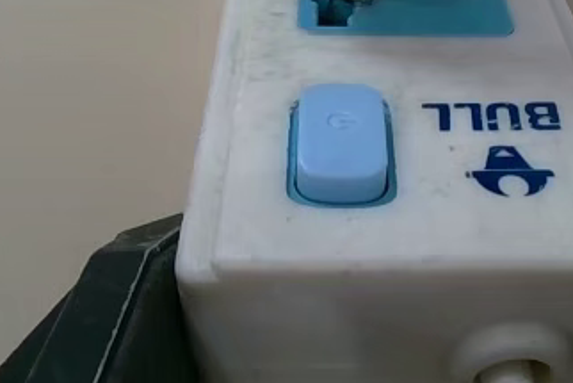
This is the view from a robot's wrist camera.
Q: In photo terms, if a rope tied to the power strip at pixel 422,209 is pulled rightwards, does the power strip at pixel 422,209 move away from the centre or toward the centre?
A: Away from the centre
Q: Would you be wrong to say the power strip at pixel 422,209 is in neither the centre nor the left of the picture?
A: No
